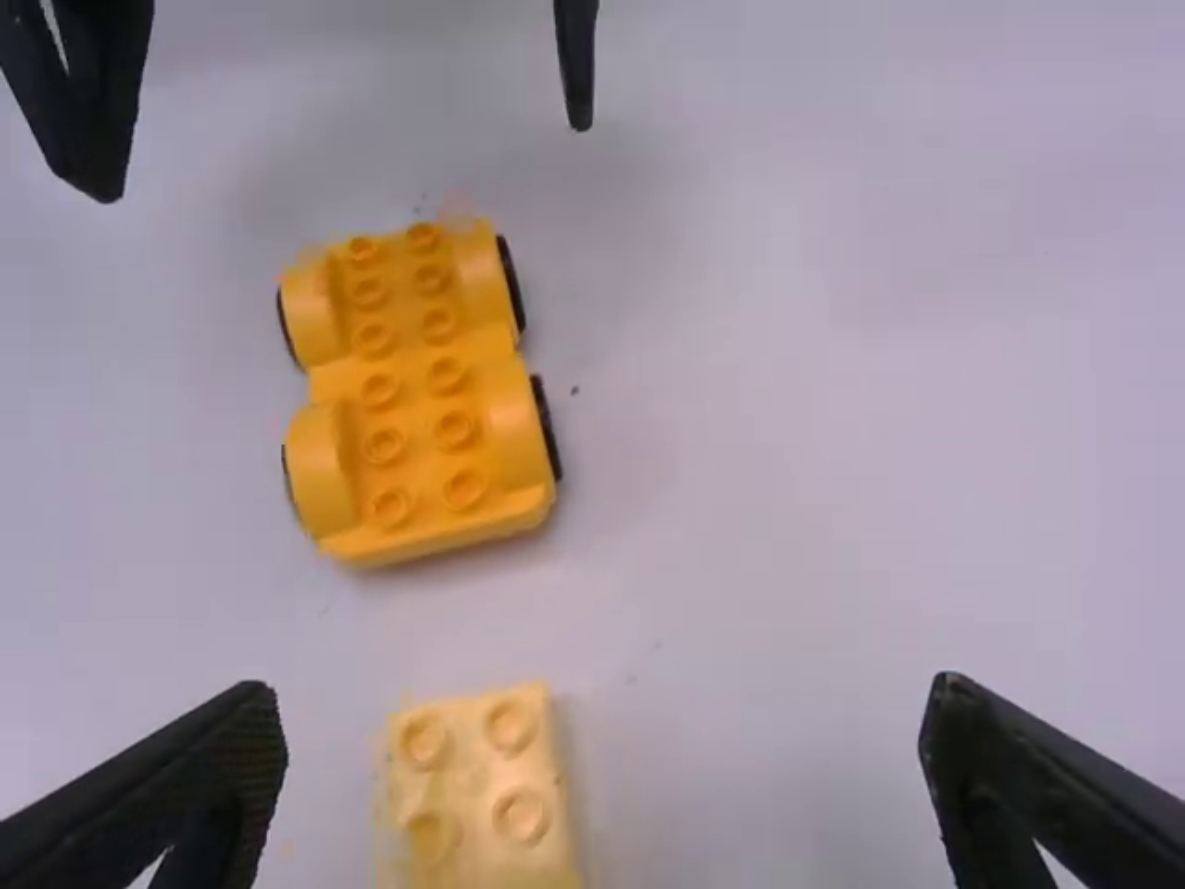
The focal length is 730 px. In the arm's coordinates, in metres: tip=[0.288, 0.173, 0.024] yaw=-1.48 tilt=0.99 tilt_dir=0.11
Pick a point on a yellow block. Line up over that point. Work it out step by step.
Yellow block: pixel (484, 799)
Going straight down, the gripper lands at: (614, 781)
Error right in the image ~ -0.024 m
Error up in the image ~ -0.005 m
Image right, in the arm's axes = (cos(yaw), sin(yaw)) = (cos(-1.48), sin(-1.48)) = (0.091, -0.996)
Image up, in the arm's axes = (-sin(yaw), cos(yaw)) = (0.996, 0.091)
Move = error right * image right + error up * image up = -0.024 * (0.091, -0.996) + (-0.005) * (0.996, 0.091) = (-0.007, 0.023) m
New position = tip + move = (0.288, 0.173) + (-0.007, 0.023) = (0.281, 0.196) m
Distance to move = sqrt((-0.007)**2 + 0.023**2) = 0.024 m
Lined up before moving (within 0.02 m)? 0.024 >= 0.02, so no
